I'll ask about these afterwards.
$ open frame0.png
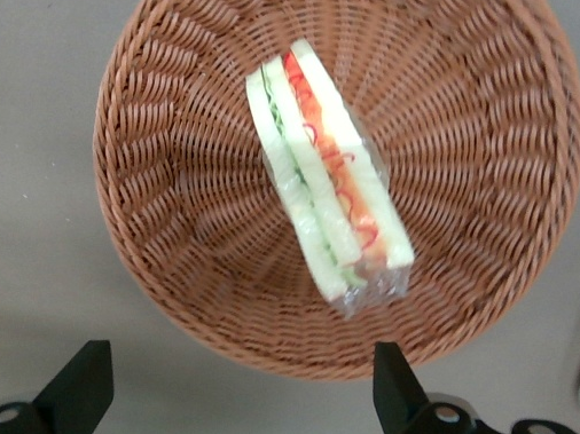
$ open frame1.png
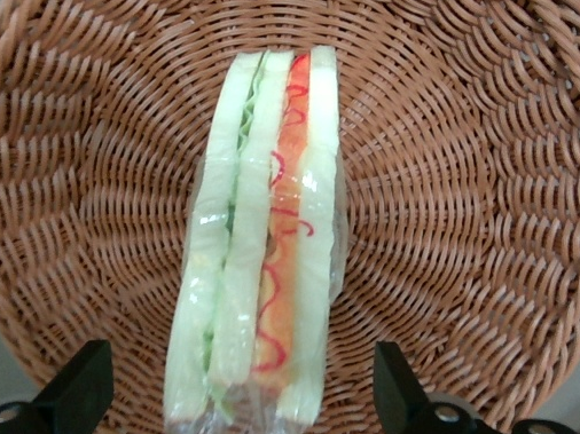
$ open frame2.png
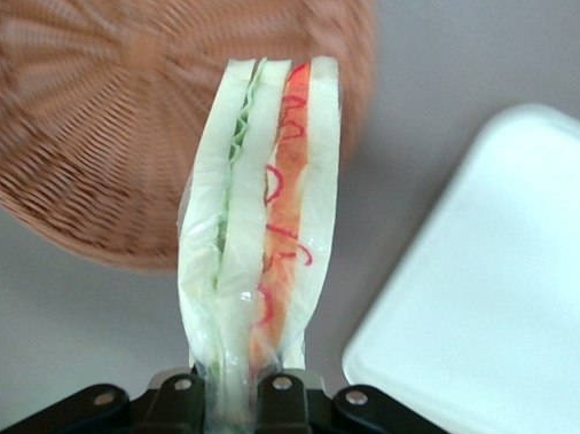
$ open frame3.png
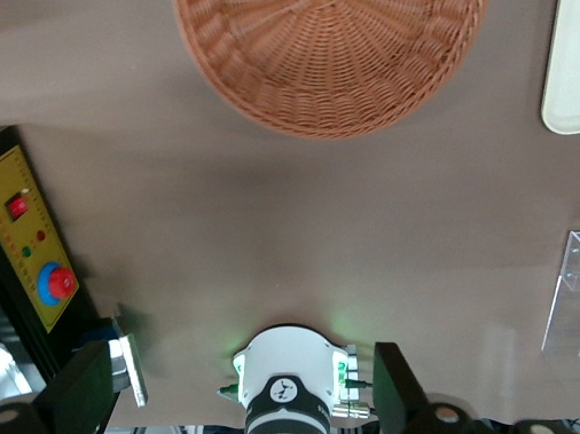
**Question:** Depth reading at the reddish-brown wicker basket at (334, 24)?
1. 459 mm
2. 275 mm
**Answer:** 1. 459 mm

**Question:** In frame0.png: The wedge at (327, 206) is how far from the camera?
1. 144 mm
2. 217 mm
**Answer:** 2. 217 mm

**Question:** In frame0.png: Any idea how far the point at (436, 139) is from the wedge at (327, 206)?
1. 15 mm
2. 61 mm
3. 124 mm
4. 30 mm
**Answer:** 3. 124 mm

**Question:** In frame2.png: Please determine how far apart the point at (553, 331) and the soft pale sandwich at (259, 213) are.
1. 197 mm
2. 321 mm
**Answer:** 2. 321 mm

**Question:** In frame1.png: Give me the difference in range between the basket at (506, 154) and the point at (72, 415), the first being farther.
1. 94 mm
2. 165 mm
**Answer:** 1. 94 mm

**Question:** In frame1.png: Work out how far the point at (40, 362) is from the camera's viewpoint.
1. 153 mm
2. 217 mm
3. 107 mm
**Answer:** 2. 217 mm

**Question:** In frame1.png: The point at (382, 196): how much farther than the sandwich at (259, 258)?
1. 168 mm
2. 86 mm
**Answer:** 2. 86 mm

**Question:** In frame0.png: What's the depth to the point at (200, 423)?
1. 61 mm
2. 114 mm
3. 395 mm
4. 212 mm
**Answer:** 3. 395 mm

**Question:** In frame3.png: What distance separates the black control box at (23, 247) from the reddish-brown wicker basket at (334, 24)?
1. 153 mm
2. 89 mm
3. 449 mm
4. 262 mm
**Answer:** 3. 449 mm

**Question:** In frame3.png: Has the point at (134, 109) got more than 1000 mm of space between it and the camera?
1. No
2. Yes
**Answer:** 1. No

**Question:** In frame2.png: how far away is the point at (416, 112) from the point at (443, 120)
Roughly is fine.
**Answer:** 19 mm.

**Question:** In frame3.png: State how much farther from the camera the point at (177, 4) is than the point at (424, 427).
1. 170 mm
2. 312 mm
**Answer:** 2. 312 mm

